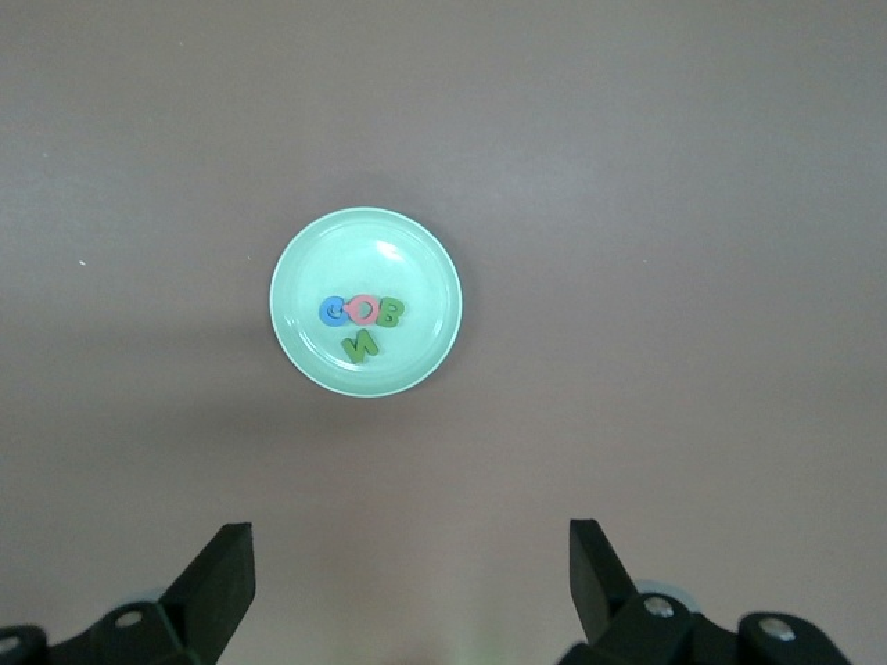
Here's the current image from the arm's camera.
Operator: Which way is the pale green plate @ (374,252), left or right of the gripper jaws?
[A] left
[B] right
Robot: A
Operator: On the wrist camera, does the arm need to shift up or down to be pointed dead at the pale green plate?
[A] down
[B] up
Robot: B
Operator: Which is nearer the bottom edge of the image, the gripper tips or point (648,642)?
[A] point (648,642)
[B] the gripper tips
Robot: A
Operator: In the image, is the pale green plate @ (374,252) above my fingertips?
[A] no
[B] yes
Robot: B
